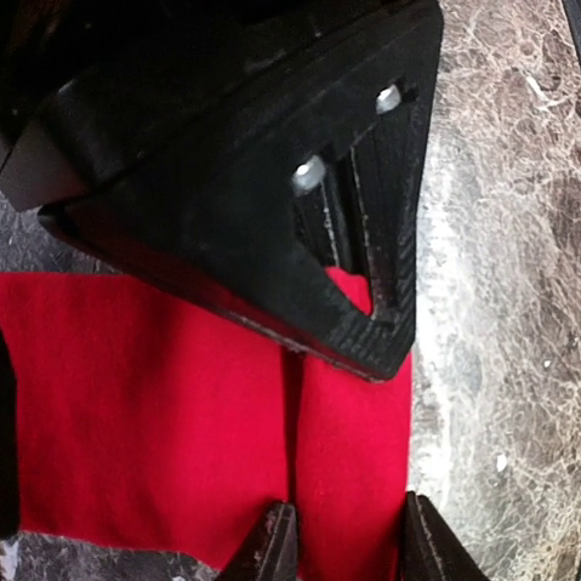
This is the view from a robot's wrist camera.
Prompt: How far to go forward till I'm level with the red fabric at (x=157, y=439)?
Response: 0.010 m.

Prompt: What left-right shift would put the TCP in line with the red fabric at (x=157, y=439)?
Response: Left by 0.049 m.

